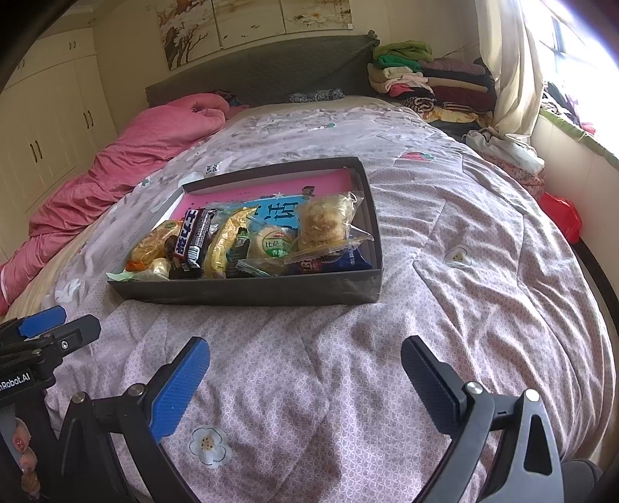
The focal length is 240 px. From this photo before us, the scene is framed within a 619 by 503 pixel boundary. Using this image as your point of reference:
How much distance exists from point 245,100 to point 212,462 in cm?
223.1

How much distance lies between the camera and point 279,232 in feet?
0.609

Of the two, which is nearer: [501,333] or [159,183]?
[501,333]

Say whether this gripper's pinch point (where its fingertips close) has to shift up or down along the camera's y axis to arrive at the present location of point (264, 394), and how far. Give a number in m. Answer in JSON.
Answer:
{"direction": "down", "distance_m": 0.050}

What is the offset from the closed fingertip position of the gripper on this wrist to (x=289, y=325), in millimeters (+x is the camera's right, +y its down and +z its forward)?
(-15, 8, 58)

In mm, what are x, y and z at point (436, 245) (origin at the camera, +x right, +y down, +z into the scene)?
(140, -28, 230)

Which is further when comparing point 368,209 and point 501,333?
point 368,209

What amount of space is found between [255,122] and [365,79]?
1.307 metres

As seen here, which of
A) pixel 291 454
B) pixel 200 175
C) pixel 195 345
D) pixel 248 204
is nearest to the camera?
pixel 195 345

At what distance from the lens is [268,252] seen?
0.573 ft

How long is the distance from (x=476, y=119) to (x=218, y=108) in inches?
66.39

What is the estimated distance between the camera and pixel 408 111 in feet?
2.485

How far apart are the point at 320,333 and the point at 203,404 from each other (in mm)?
107

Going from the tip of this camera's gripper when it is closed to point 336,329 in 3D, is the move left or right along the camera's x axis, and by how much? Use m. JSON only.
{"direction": "right", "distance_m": 0.021}

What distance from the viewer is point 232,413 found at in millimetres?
140

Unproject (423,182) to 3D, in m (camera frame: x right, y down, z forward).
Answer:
(0.173, -0.130, 0.305)

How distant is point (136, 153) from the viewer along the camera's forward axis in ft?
1.872

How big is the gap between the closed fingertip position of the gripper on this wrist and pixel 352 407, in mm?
58

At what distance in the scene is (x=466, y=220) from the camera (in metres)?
0.227

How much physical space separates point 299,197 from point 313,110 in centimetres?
76.6

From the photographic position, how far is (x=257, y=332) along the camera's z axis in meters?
0.185

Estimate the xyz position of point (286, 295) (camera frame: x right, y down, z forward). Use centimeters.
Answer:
(-1.7, 2.0, 18.9)

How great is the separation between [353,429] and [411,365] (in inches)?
2.70

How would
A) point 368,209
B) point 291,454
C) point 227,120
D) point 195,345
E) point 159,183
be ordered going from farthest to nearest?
point 227,120
point 159,183
point 368,209
point 291,454
point 195,345

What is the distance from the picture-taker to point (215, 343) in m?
0.182

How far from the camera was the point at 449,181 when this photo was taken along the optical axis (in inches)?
11.73
